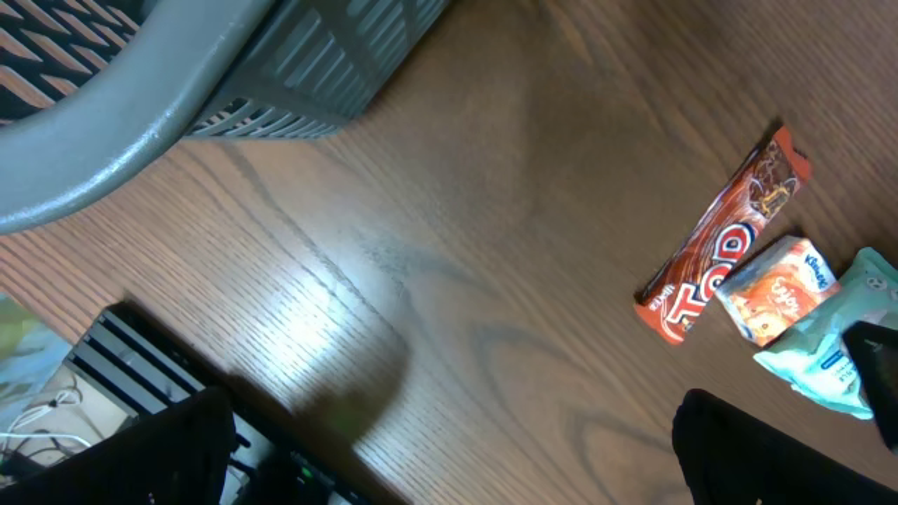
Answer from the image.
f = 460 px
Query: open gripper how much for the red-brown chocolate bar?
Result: Maybe 1.6 inches.
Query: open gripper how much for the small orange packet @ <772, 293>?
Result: Maybe 2.1 inches.
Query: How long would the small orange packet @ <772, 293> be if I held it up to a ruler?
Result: My estimate is 3.0 inches.
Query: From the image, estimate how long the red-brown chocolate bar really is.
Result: It's about 6.7 inches long.
